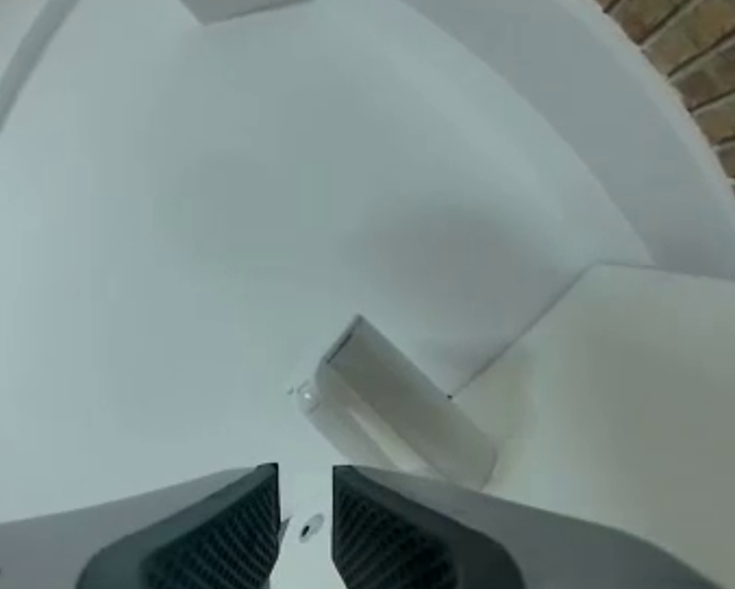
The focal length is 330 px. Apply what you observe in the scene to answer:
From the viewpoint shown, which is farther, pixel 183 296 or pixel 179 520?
pixel 183 296

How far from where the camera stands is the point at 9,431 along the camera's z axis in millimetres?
622

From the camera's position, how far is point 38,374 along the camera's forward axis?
586mm

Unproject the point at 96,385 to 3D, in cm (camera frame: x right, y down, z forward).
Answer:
(-60.9, 21.0, 58.1)

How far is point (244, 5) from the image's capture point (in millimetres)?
446

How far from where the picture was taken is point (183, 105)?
19.70 inches

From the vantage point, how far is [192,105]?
500 mm

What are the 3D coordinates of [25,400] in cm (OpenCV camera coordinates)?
(-94.9, 30.3, 60.1)

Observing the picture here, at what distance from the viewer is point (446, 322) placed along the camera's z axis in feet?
1.77

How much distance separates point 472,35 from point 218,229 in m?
0.48

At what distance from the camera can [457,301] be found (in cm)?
53.4

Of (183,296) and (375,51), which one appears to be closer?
(375,51)

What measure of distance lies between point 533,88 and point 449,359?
16.09 inches

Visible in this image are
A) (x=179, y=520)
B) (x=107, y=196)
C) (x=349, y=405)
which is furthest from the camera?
(x=107, y=196)

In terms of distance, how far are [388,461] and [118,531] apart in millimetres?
294

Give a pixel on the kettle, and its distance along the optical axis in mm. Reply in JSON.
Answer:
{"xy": [396, 398], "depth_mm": 326}

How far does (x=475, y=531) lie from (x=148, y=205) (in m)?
0.67

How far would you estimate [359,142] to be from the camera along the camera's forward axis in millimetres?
507
